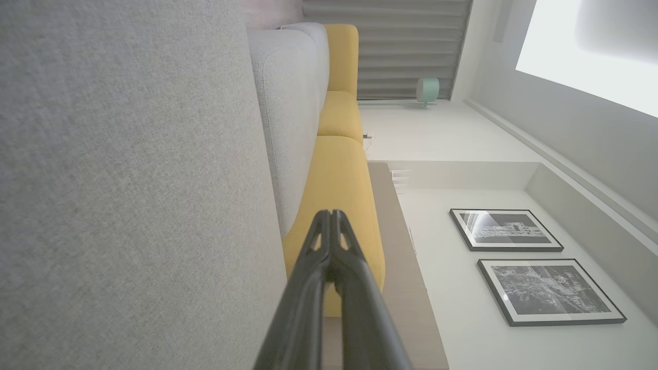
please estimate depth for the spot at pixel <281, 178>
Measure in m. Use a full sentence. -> The spot at pixel <281, 178> appears at a camera distance of 0.69 m.
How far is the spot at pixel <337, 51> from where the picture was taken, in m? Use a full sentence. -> Looking through the camera, the spot at pixel <337, 51> is about 2.61 m away.
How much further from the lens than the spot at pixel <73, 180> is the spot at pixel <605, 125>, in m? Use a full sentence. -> Measured from the camera, the spot at pixel <605, 125> sits behind the spot at pixel <73, 180> by 1.62 m.
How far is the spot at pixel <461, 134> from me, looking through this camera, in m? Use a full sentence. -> The spot at pixel <461, 134> has a depth from the camera of 2.59 m.
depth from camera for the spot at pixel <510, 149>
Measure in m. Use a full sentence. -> The spot at pixel <510, 149> appears at a camera distance of 2.27 m.
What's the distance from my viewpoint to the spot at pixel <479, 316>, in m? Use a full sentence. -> The distance between the lens and the spot at pixel <479, 316> is 1.25 m.
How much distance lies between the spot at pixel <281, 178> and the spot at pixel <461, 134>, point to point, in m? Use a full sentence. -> The spot at pixel <461, 134> lies at a distance from the spot at pixel <281, 178> of about 2.49 m.
